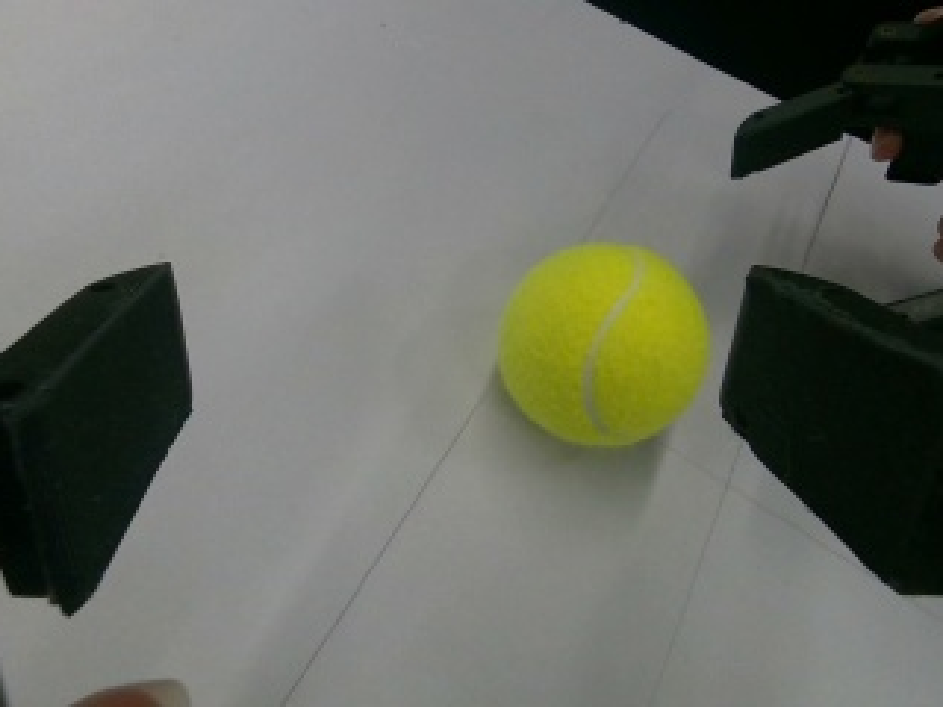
How far is the yellow tennis ball from where the picture was taken? Roughly is fine.
Answer:
18 cm.
Please work out how wide the yellow tennis ball is. Roughly is fine.
Answer:
6 cm.
